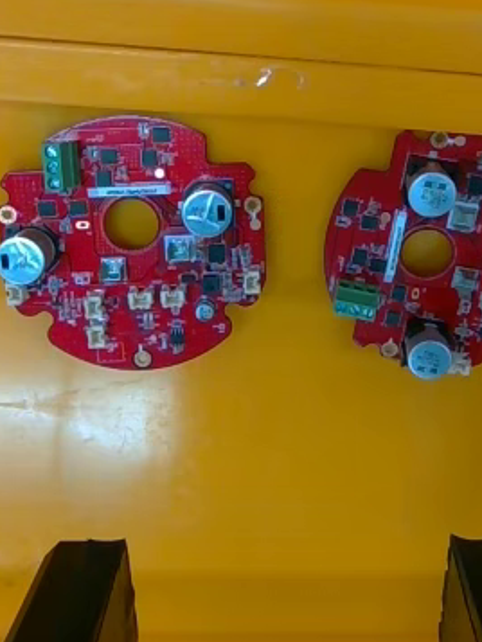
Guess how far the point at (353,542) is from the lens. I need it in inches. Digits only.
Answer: 13.1
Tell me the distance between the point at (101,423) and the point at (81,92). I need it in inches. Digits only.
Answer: 6.4
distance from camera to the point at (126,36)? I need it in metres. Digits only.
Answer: 0.163
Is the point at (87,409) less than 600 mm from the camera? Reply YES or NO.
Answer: YES
